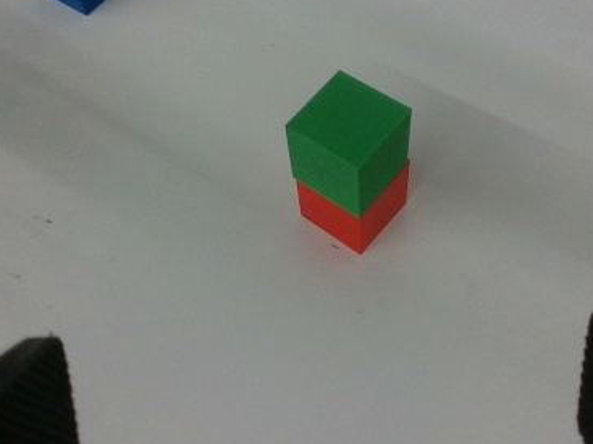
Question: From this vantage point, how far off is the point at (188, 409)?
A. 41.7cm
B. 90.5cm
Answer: A.

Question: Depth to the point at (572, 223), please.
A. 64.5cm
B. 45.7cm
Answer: B.

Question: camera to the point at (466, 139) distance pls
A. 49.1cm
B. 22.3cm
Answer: A.

